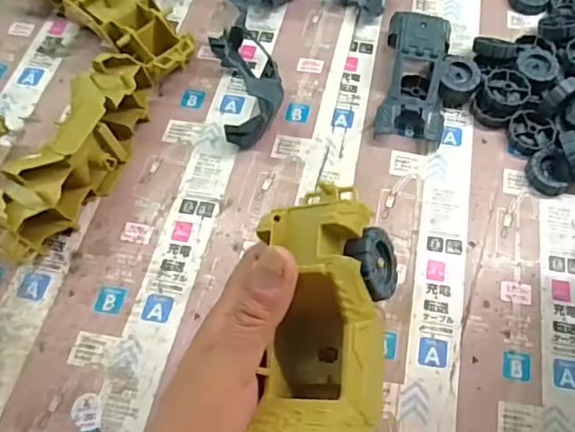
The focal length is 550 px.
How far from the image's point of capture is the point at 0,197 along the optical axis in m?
0.418

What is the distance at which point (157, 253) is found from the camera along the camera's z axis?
43.9cm

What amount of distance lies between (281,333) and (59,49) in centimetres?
40.3

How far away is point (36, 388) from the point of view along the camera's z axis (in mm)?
399

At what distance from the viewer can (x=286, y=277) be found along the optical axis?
0.842 ft

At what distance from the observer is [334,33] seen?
0.525 metres

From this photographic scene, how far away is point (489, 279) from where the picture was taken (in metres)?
0.404

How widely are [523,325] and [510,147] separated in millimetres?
157

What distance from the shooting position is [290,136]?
47.5 cm

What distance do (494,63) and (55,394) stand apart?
436 millimetres

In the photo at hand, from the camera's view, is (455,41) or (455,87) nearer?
(455,87)

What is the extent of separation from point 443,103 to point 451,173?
0.249 feet

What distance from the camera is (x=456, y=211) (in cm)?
43.2

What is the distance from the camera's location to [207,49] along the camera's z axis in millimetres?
534

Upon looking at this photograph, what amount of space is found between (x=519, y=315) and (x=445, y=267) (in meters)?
0.064

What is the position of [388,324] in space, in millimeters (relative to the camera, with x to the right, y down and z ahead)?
(74, 78, 393)

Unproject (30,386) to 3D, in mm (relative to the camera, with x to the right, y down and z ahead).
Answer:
(-170, 115, 400)

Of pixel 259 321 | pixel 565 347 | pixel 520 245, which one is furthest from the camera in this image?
pixel 520 245

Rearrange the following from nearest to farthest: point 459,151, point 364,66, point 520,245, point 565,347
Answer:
point 565,347 < point 520,245 < point 459,151 < point 364,66

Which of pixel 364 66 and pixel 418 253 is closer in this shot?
pixel 418 253

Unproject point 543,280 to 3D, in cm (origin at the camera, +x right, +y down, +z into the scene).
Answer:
(19.7, 4.9, 40.2)

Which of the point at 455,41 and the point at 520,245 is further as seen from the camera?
the point at 455,41

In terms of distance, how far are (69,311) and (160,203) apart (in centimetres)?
10.2
